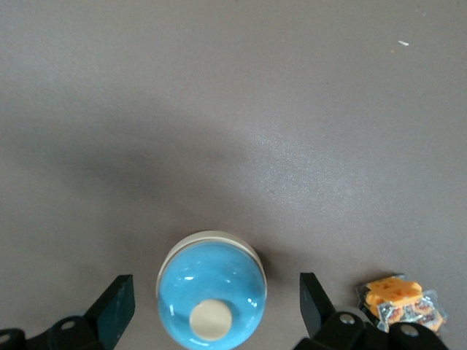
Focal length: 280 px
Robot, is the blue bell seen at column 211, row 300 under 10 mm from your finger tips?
no
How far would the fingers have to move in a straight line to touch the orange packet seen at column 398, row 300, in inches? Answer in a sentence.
Measured at the fingertips, my distance to the orange packet seen at column 398, row 300 is 3.9 in.
